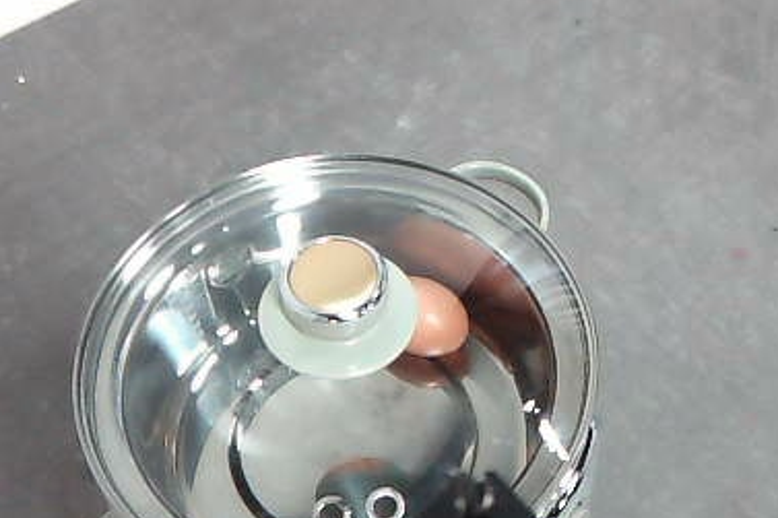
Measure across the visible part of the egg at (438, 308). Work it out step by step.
Physical size: about 4.1 cm
Endpoints: (435, 355), (441, 283)
Size in pixels = sqrt((441 - 435)^2 + (355 - 283)^2) = 72 px
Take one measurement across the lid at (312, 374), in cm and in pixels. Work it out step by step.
Physical size: about 24.2 cm
Endpoints: (95, 476), (560, 258)
Size in pixels = sqrt((560 - 95)^2 + (476 - 258)^2) = 514 px
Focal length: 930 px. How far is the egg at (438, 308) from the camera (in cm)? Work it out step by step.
Distance from the camera = focal length * physical size / size in pixels = 930 * 4.1 / 72 = 53.0 cm
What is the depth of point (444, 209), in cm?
50.9
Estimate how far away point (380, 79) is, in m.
0.743
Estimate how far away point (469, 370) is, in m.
0.548
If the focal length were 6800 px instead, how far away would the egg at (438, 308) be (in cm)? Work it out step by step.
Distance from the camera = focal length * physical size / size in pixels = 6800 * 4.1 / 72 = 387.2 cm
